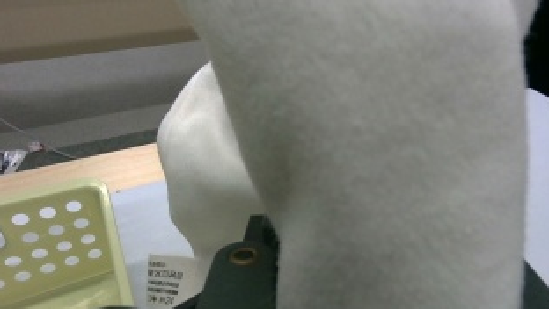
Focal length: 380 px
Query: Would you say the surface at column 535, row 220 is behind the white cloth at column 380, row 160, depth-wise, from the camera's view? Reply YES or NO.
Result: YES.
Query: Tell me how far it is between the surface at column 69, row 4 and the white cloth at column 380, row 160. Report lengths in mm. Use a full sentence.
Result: Going straight from the surface at column 69, row 4 to the white cloth at column 380, row 160 covers 1616 millimetres.
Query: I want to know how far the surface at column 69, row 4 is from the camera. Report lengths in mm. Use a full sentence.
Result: The estimated depth of the surface at column 69, row 4 from the camera is 1405 millimetres.
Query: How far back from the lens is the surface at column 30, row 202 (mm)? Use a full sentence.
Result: In camera coordinates, the surface at column 30, row 202 has a depth of 253 millimetres.
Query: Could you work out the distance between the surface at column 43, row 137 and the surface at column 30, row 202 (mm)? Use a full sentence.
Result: A string stretched from the surface at column 43, row 137 to the surface at column 30, row 202 would measure 1635 millimetres.
